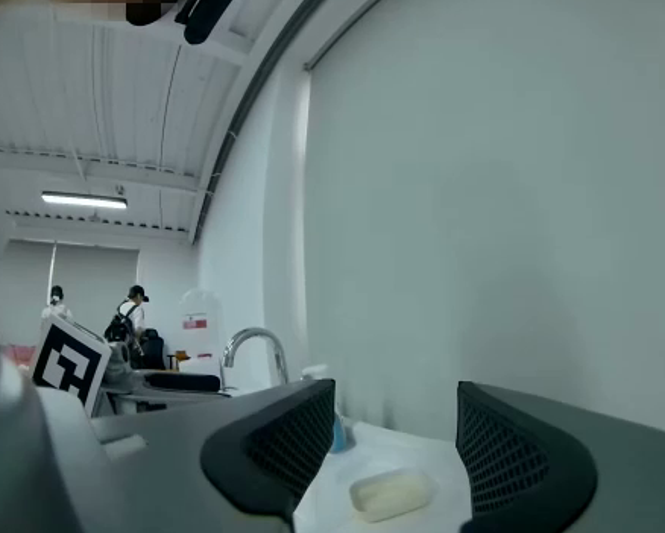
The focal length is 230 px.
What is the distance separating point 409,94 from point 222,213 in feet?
5.81

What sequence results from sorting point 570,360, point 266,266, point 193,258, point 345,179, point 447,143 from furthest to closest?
point 193,258, point 266,266, point 345,179, point 447,143, point 570,360

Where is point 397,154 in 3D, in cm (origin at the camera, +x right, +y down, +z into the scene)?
(16.5, -31.2, 57.7)

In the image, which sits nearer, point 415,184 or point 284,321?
point 415,184

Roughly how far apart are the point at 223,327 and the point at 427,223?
140.3cm

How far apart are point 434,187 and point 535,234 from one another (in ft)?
0.81

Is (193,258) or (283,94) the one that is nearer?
(283,94)

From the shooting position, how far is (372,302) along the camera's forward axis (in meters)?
0.59

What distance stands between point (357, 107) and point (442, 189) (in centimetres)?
55.2

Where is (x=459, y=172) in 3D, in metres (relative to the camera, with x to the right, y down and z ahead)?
(0.261, -0.208, 0.420)

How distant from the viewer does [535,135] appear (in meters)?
0.29

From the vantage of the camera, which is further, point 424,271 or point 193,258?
point 193,258

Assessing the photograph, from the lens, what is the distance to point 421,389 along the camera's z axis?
1.445 feet

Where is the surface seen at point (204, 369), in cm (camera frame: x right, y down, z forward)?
(-88.9, 67.0, 144.7)

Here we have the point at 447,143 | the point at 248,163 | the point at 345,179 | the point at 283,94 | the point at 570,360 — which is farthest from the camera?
the point at 248,163

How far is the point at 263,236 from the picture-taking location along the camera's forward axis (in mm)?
862

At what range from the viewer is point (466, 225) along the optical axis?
0.40m

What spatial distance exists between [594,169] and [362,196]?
0.57 metres

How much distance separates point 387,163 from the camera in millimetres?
601

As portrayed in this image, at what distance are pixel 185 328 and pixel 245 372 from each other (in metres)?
0.81

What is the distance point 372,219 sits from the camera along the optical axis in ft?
2.05

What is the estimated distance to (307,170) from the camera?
39.47 inches

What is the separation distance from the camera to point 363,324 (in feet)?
2.00
